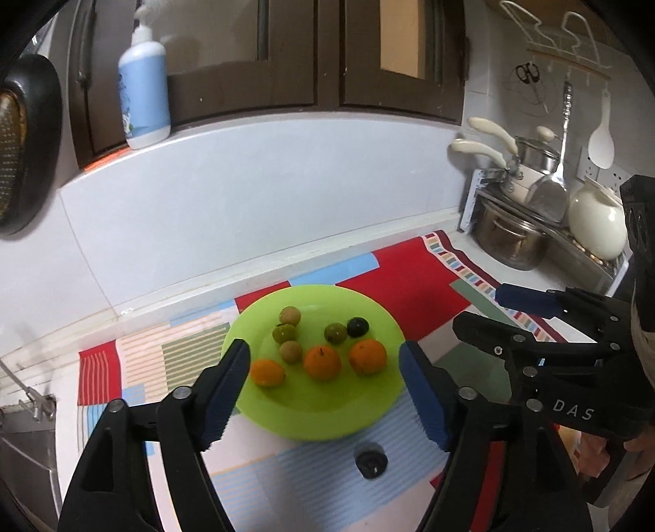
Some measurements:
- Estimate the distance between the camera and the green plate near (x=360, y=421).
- approximately 210 mm
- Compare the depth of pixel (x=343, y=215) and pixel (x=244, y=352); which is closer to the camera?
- pixel (x=244, y=352)
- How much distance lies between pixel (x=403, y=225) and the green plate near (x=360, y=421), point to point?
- approximately 359 mm
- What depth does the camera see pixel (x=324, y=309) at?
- approximately 337 mm
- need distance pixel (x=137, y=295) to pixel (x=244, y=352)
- approximately 279 mm
